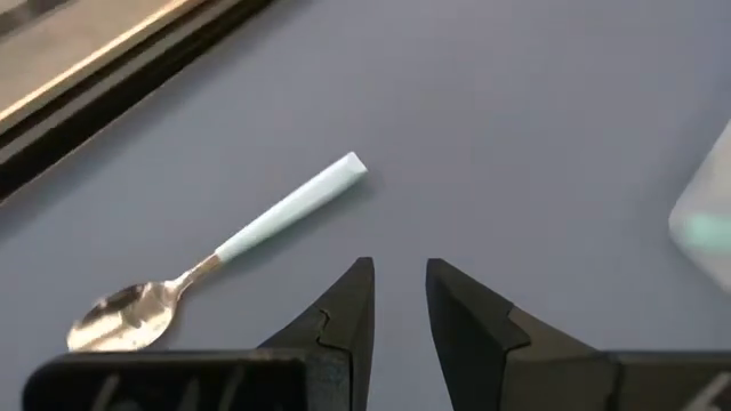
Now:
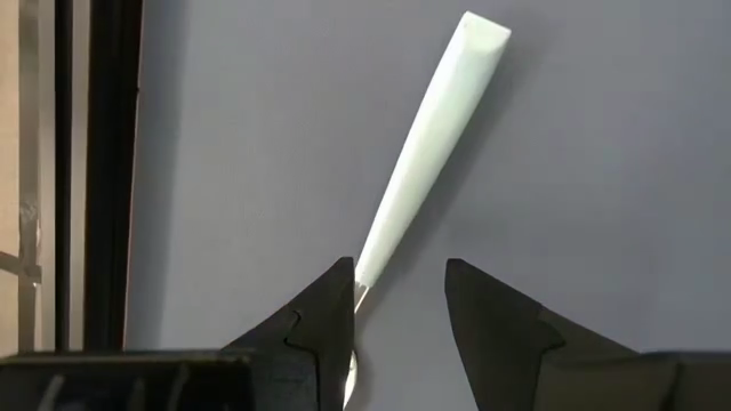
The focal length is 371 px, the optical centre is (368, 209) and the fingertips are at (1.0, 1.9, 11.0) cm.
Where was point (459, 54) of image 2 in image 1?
[339, 168]
